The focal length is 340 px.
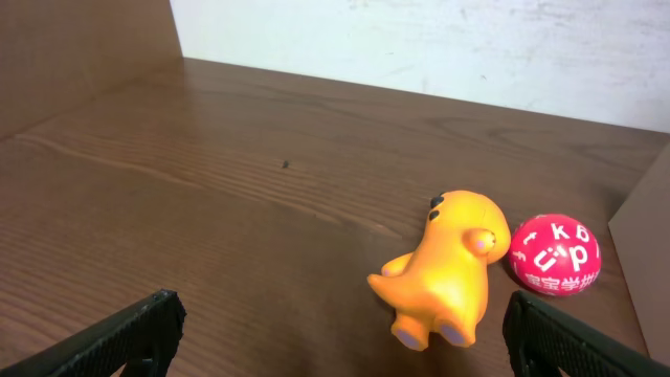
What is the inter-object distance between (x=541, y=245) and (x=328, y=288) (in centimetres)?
16.6

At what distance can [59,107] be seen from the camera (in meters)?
0.49

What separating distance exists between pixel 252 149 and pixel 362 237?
0.20 metres

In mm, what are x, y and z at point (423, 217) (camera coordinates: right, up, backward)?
(86, -28, -346)

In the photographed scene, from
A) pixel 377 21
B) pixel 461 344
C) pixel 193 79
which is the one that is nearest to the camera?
pixel 461 344

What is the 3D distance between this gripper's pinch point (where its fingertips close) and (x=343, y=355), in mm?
161

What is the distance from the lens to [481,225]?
0.25m

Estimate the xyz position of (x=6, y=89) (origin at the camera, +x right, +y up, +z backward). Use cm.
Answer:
(-42.4, 12.8, -43.1)

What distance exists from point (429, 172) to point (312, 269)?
199mm

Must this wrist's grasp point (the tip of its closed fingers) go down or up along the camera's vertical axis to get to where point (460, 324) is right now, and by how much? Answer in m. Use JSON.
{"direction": "down", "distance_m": 0.045}

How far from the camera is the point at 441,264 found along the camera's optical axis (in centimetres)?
22.1

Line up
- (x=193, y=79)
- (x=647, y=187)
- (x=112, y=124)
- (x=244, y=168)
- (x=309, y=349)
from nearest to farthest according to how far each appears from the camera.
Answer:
(x=309, y=349)
(x=647, y=187)
(x=244, y=168)
(x=112, y=124)
(x=193, y=79)

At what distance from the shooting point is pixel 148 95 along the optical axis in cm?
54.7

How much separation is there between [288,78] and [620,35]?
0.50 meters

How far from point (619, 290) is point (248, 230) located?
328 mm

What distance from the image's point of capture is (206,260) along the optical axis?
29.4cm

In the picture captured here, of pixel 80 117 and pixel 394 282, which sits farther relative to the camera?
pixel 80 117

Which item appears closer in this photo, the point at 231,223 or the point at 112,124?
the point at 231,223

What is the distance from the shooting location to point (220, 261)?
294 mm

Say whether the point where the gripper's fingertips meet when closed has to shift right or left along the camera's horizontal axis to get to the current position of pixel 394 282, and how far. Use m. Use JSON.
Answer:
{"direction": "right", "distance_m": 0.036}

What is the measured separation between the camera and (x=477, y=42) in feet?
1.69

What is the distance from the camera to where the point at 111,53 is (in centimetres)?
55.1

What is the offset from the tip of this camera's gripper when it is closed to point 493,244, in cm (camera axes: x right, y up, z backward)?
(10.7, -0.4, -13.5)

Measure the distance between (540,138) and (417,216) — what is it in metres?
0.27

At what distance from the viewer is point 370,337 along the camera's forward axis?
0.805ft

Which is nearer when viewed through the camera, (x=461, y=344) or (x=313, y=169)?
(x=461, y=344)

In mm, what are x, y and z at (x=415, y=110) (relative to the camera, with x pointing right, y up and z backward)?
(121, 124, -536)
